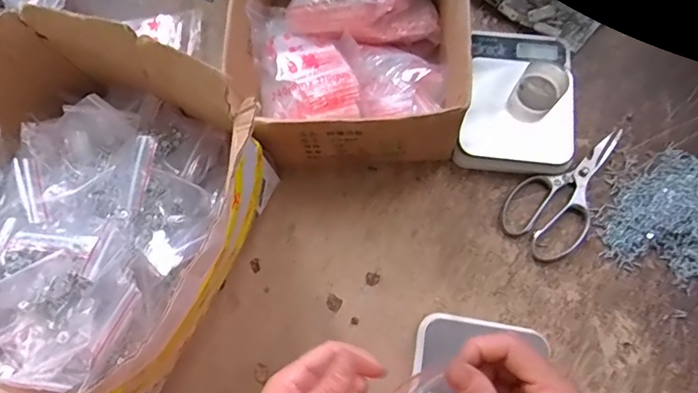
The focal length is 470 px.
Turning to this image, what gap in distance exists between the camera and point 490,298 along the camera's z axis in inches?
21.98

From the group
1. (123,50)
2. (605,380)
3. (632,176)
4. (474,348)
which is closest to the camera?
(474,348)

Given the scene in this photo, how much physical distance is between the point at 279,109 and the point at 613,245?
435mm

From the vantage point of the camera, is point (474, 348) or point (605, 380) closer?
point (474, 348)

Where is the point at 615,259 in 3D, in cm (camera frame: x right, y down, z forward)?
(32.1, 7.6, 56.5)

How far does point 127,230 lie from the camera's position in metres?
0.45

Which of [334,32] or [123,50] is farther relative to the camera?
[334,32]

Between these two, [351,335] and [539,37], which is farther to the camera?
[539,37]

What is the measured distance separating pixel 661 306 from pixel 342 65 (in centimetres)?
47.8

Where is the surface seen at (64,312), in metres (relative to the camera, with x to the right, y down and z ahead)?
(-0.260, 0.106, 0.429)

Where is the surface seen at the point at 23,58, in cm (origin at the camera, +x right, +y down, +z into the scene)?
(-32.6, -13.8, 47.0)

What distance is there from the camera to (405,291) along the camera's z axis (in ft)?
1.84

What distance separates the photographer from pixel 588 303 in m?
0.55

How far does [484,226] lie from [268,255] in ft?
0.89

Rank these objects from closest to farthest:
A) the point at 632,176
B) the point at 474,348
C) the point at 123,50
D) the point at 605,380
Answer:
1. the point at 474,348
2. the point at 123,50
3. the point at 605,380
4. the point at 632,176

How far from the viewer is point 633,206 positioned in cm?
58.0

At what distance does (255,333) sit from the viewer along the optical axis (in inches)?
22.07

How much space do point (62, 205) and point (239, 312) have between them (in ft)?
0.74

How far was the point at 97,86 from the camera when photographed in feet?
1.79

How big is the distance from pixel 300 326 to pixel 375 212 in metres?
0.17

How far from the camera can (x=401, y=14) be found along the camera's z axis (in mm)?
631

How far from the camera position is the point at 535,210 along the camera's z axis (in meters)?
0.58

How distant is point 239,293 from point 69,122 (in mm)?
262
